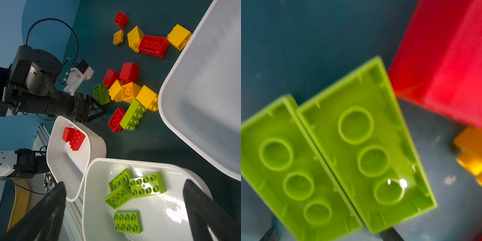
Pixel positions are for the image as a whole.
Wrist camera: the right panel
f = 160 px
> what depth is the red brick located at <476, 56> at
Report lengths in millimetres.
Depth: 46 millimetres.
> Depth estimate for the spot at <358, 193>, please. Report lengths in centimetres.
Roughly 7.5 centimetres.
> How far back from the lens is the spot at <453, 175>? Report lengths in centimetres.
Around 9.1 centimetres.
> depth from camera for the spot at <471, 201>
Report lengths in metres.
0.098 metres.
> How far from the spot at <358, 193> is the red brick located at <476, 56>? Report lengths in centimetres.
Best guess: 6.1 centimetres.
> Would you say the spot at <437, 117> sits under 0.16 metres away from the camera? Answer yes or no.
Yes
